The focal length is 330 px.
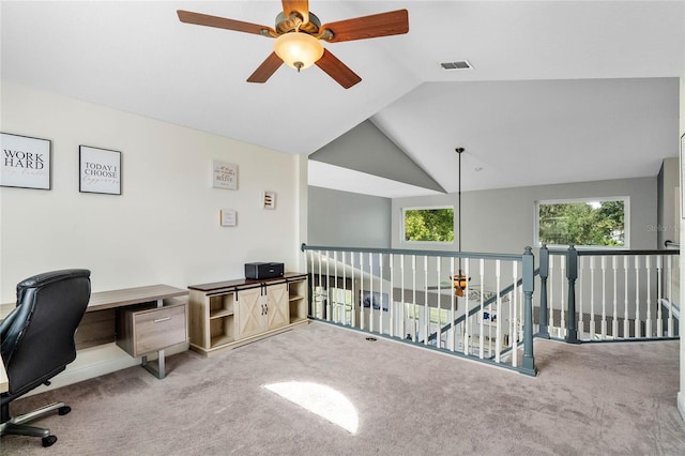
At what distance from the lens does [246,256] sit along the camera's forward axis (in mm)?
4027

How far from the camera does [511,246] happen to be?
6.95m

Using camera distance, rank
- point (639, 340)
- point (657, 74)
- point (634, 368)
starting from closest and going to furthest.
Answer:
point (657, 74), point (634, 368), point (639, 340)

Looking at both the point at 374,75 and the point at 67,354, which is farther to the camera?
the point at 374,75

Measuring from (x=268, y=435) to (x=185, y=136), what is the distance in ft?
9.43

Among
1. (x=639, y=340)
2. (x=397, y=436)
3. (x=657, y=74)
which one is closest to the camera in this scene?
(x=397, y=436)

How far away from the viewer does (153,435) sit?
195 centimetres

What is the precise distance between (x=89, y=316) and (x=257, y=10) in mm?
2774

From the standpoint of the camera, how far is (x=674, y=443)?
1.81 metres

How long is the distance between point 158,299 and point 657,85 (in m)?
5.56

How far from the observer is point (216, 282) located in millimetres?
3668

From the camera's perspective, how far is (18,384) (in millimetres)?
1733

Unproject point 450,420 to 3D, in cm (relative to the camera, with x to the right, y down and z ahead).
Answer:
(68, 121, 206)

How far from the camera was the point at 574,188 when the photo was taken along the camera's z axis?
6270mm

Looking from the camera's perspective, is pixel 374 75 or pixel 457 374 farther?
pixel 374 75

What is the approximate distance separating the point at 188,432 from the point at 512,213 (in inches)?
271

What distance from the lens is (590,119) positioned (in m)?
4.38

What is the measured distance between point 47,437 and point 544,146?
638cm

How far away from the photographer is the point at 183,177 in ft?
11.1

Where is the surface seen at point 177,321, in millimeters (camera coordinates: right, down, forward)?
(-1408, 797, 2789)

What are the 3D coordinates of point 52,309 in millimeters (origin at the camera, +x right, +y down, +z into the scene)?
(-1628, 460, 1842)

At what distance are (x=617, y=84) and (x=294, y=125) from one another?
3717 millimetres

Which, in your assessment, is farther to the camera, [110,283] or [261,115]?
[261,115]
